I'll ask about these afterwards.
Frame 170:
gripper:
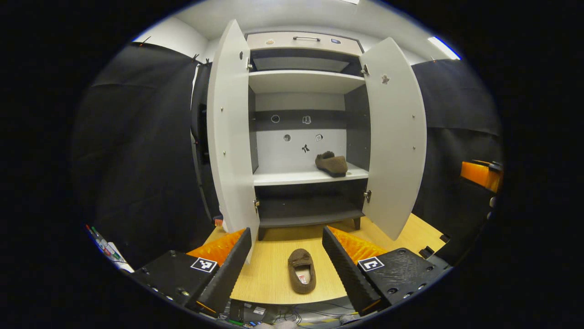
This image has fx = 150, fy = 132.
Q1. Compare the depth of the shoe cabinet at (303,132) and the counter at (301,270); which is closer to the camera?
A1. The counter

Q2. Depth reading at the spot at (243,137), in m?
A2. 0.413 meters

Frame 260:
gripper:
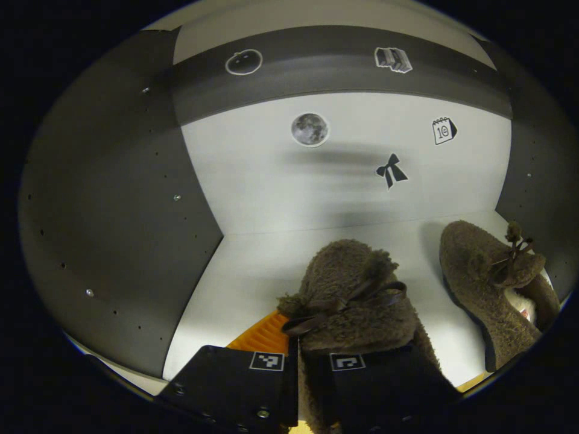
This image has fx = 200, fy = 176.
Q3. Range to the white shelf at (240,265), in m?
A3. 0.252 meters

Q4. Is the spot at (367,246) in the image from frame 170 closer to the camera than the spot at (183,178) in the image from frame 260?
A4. Yes

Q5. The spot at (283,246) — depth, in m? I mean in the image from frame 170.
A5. 0.542 meters

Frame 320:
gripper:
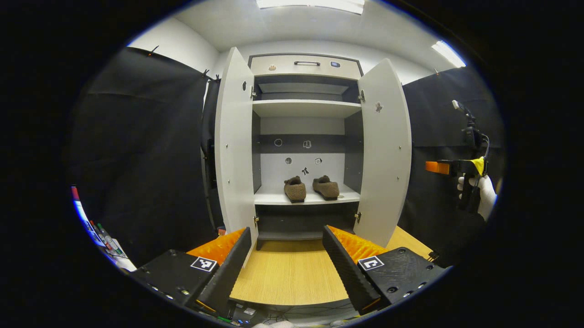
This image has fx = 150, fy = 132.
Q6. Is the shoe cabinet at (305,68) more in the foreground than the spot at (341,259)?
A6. No

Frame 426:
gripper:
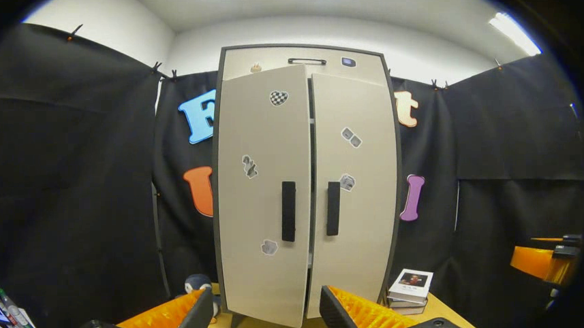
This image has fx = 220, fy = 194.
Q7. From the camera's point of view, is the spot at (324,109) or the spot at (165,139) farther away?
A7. The spot at (165,139)

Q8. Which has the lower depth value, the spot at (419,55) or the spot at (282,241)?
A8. The spot at (282,241)

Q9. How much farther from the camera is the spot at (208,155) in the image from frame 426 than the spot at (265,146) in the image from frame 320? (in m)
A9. 0.311 meters

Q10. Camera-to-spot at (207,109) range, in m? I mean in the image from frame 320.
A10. 1.007 meters

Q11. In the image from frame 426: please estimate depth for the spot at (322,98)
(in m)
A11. 0.506 meters

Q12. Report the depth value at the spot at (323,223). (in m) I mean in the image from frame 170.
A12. 0.538 meters

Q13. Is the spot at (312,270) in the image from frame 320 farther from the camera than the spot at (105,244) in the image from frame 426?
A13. No

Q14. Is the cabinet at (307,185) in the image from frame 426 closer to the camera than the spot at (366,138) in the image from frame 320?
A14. Yes

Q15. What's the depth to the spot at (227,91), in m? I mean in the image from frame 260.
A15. 0.177 meters

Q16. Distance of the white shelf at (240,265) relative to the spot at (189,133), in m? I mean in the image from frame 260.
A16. 0.216 meters

